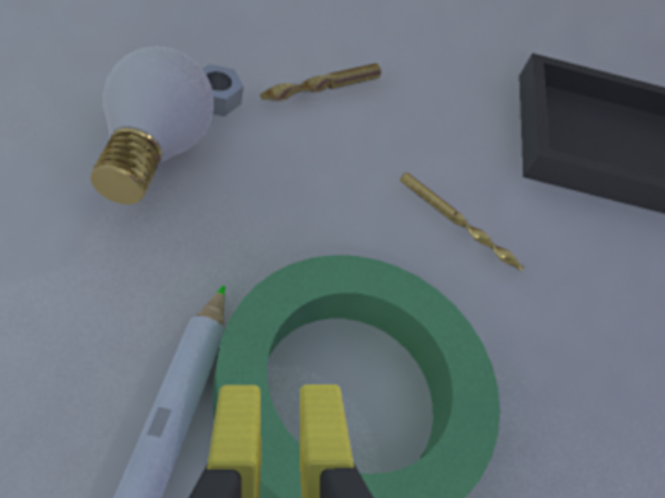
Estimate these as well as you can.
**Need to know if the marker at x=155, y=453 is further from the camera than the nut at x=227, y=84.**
nope

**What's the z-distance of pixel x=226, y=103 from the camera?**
35.0 centimeters

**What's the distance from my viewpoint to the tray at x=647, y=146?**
41.5 centimeters

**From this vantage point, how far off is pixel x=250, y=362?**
25.3 centimeters

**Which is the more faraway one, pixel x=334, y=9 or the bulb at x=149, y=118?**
pixel x=334, y=9

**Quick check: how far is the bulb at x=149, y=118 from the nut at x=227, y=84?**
8.5 centimeters

